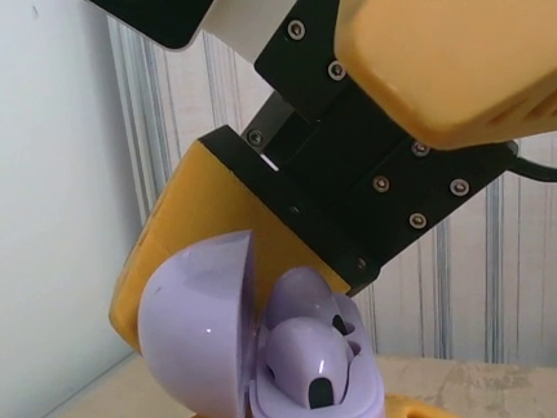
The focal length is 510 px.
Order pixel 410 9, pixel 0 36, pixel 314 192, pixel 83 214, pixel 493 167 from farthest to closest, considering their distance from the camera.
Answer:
1. pixel 83 214
2. pixel 0 36
3. pixel 314 192
4. pixel 493 167
5. pixel 410 9

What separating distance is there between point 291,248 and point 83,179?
770 mm

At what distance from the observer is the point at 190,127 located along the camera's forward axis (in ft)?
2.751

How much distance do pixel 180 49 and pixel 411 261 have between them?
646 mm

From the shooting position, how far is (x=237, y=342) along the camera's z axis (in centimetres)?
6.7

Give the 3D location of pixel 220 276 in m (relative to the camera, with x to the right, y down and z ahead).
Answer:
(-0.009, 0.010, 0.076)

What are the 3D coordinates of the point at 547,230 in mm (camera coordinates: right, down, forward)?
(365, 28, 655)

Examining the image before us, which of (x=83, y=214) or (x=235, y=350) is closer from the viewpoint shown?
(x=235, y=350)

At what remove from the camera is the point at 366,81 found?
0.052 m

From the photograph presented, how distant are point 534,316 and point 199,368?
0.734m

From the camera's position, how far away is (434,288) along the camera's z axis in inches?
28.84

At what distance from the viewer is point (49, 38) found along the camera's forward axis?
77.9 centimetres

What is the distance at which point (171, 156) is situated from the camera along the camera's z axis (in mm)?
864

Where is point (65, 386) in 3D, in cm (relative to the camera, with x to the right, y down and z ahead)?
(-33.0, 27.6, 79.0)

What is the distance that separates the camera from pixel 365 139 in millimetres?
139

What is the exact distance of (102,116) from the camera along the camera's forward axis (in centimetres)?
87.4

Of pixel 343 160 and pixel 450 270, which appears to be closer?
pixel 343 160

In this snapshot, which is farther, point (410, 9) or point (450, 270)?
point (450, 270)

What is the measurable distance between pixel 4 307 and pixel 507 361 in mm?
715

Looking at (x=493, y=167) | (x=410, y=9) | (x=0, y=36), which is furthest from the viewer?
(x=0, y=36)

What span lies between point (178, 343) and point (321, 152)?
0.293 feet

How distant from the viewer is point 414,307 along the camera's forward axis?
751 mm

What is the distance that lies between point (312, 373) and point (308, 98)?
0.291ft
